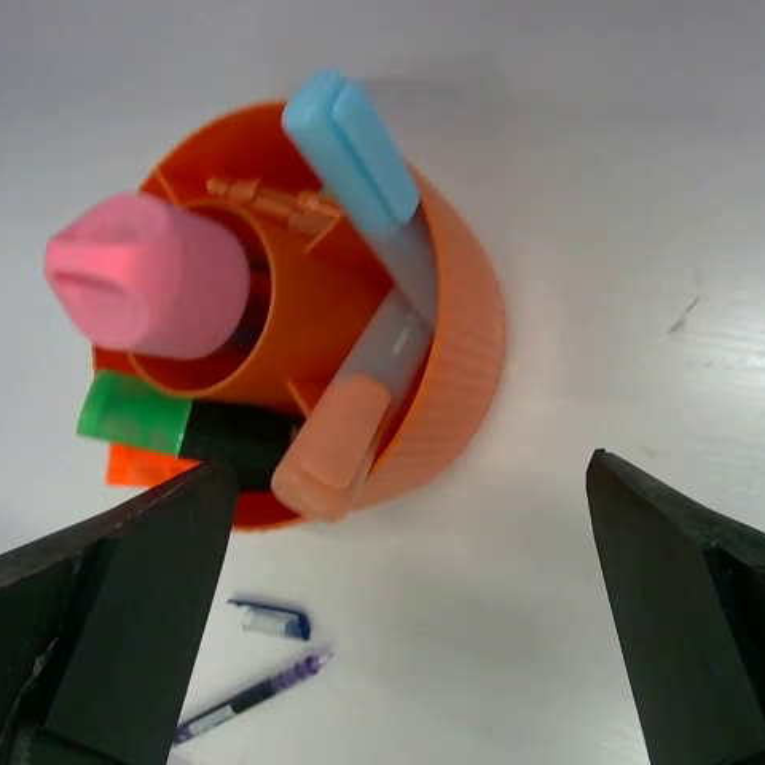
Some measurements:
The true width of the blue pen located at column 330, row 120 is 0.9 inches.
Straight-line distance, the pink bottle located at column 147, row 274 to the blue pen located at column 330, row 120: 2.4 inches.
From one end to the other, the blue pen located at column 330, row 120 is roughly 2.4 inches.
